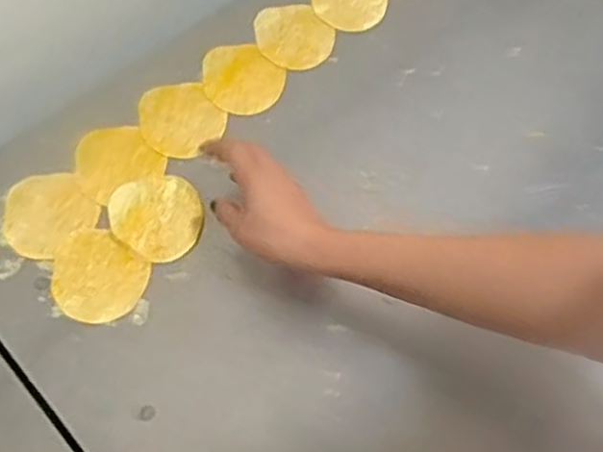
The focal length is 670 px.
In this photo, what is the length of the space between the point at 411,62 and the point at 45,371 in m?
0.423

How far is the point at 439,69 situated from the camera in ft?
2.148

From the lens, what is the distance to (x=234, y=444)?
0.518 m

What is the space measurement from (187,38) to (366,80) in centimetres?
19.6

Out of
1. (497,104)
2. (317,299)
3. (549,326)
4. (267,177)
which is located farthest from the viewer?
(497,104)

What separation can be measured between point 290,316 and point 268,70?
0.832ft

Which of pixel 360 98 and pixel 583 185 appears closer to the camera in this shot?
pixel 583 185

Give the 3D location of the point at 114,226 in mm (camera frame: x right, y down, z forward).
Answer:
(-157, 0, 609)

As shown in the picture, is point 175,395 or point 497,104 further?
point 497,104

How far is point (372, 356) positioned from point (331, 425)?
63 mm

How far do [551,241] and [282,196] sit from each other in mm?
200

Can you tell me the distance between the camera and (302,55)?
67.5cm

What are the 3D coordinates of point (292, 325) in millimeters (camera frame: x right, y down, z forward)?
(-6, 82, 566)

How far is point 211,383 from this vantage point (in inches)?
21.50

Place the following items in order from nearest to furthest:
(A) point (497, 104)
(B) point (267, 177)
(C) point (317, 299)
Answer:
(B) point (267, 177) → (C) point (317, 299) → (A) point (497, 104)

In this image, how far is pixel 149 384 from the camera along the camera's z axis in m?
0.550

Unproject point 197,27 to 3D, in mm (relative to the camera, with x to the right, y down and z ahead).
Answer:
(-106, -207, 721)

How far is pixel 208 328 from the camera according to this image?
0.568 meters

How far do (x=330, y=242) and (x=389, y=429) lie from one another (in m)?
0.158

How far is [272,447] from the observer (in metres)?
0.515

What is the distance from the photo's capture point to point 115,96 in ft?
2.259

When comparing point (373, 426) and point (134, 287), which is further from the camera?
point (134, 287)

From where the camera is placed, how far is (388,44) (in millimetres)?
669
